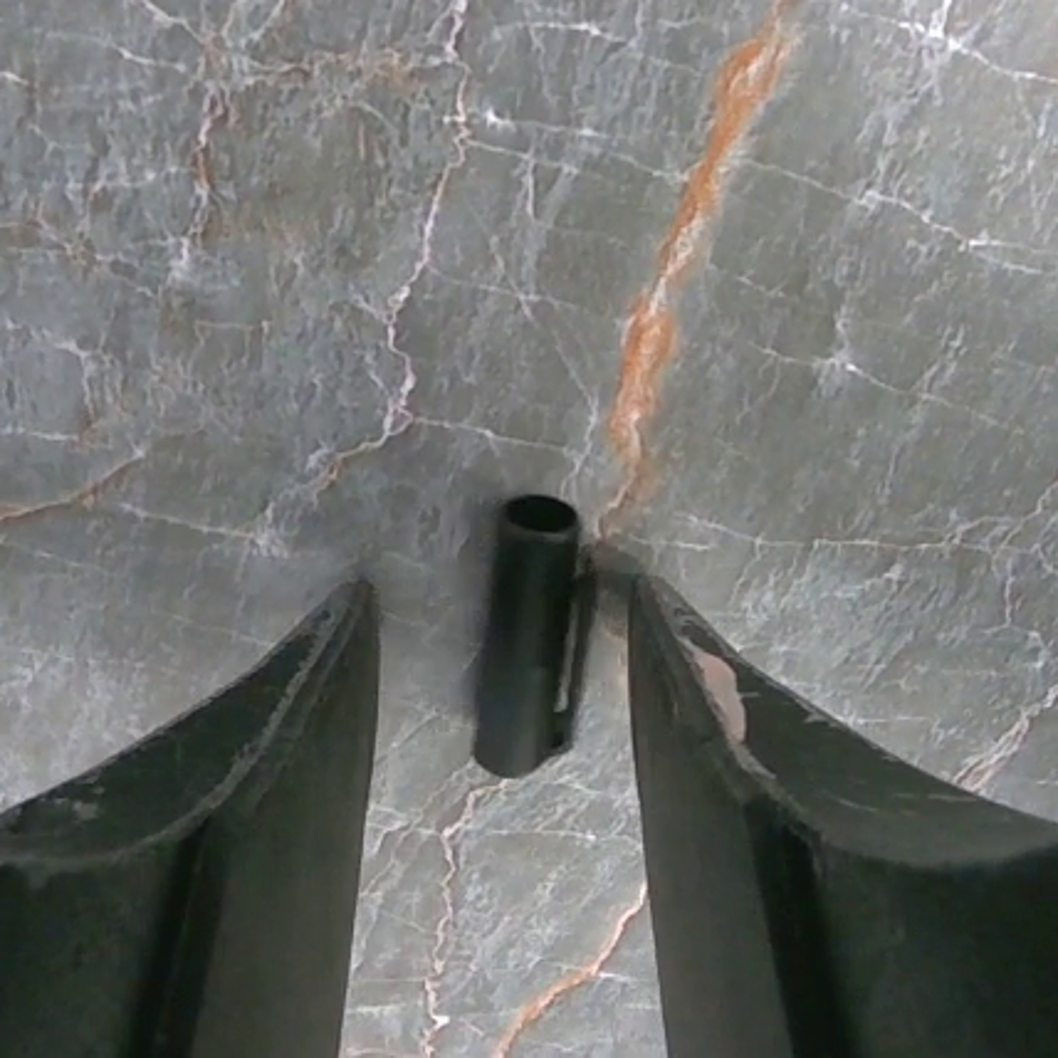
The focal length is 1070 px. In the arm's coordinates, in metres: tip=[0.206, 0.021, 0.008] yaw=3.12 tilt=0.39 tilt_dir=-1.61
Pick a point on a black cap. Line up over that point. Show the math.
Black cap: at (532, 626)
Where the gripper would land: (502, 601)
Gap right in the image ~ 0.004 m
Gap up in the image ~ -0.004 m
Image right, in the arm's axes = (cos(yaw), sin(yaw)) = (cos(3.12), sin(3.12)) = (-1.000, 0.022)
Image up, in the arm's axes = (-sin(yaw), cos(yaw)) = (-0.022, -1.000)
Move = gap right * image right + gap up * image up = 0.004 * (-1.000, 0.022) + (-0.004) * (-0.022, -1.000) = (-0.004, 0.004) m
New position = tip + move = (0.206, 0.021) + (-0.004, 0.004) = (0.202, 0.025) m
Distance to move = sqrt((-0.004)**2 + 0.004**2) = 0.006 m
Already lined up (within 0.02 m)? 0.006 < 0.02, so yes
